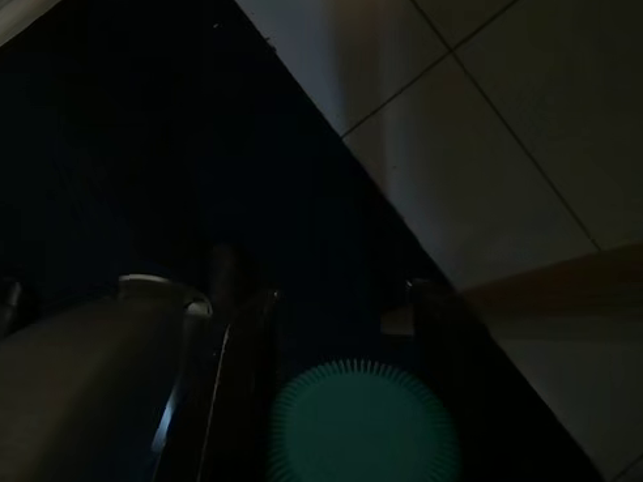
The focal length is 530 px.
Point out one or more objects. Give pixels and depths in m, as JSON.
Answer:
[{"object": "ribbed green cap", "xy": [362, 447], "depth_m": 0.072}]

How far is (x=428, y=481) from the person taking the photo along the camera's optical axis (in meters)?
0.069

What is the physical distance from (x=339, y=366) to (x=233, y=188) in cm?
56.5

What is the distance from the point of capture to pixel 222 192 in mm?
630

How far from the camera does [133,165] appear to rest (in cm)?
61.4

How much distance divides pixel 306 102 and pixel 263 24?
106 mm

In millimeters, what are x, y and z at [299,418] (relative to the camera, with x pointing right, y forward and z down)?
(-3, 75, 25)

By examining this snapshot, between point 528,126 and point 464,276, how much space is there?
20.5 centimetres

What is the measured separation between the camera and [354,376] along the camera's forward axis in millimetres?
81

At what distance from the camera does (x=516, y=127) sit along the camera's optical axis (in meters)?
0.663

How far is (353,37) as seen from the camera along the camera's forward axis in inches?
24.63

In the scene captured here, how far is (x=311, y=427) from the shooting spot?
74 mm

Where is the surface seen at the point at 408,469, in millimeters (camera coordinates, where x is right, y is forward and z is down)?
(11, 70, 30)

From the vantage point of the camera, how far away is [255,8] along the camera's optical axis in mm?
609

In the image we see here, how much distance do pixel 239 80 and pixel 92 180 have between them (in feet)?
0.697
